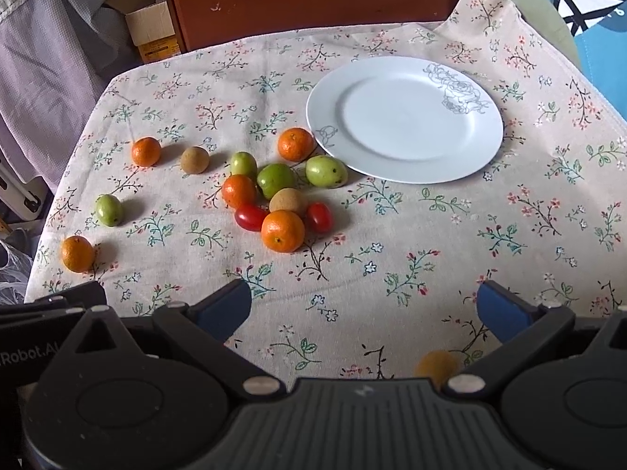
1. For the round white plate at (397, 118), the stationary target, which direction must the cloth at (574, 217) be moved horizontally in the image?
Left
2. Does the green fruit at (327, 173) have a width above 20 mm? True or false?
True
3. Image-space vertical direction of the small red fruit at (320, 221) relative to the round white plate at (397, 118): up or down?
Down
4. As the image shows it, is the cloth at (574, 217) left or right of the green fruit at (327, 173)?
Right
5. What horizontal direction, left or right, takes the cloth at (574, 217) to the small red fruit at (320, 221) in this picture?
Left
